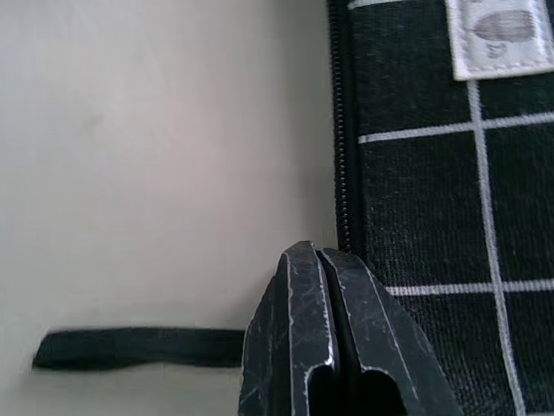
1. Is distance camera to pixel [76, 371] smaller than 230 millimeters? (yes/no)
yes
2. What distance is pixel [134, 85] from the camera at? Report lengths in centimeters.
12 centimeters
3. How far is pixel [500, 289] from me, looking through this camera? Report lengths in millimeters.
88 millimeters
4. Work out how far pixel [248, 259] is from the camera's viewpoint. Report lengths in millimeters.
107 millimeters
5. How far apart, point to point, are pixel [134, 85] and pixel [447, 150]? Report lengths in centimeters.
9 centimeters
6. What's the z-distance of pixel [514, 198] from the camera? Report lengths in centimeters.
9 centimeters
